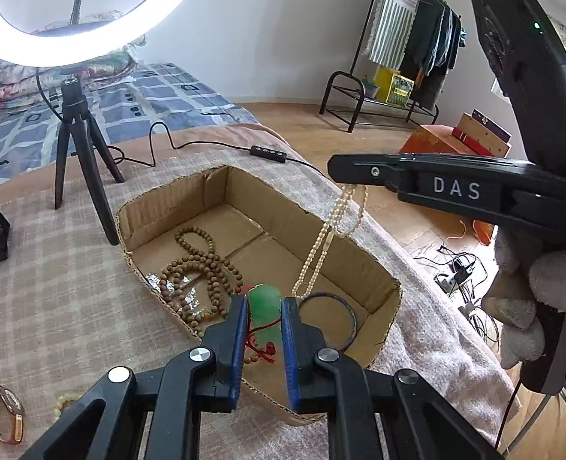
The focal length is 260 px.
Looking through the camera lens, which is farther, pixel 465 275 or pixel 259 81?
pixel 259 81

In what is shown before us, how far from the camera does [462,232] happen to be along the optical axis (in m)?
1.16

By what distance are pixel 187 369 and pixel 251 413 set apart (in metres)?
0.16

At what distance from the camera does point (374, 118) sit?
2187 millimetres

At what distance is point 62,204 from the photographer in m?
0.29

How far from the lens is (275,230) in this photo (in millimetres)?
324

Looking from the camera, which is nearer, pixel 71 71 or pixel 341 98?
pixel 71 71

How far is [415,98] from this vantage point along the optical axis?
201.2 cm

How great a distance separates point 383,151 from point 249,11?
1.27 metres

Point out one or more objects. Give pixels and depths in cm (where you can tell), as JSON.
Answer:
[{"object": "pale bead bracelet", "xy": [64, 404]}, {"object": "open cardboard box", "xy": [176, 189], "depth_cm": 28.3}, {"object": "tripod", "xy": [81, 138], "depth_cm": 21.6}, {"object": "watch", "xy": [2, 413]}, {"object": "dark bangle", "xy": [355, 319]}, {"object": "green jade pendant", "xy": [266, 310], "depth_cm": 11.9}]

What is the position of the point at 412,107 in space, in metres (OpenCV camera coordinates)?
(1.333, -1.239, 2.242)

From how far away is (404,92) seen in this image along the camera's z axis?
1845 millimetres

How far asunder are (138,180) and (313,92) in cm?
198.5

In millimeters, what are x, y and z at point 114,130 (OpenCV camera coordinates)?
(-385, -236, 492)

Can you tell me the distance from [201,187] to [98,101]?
693 millimetres

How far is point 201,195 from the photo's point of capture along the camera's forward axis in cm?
31.7

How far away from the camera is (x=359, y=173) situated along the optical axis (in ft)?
0.49

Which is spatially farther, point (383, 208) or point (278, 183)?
point (383, 208)
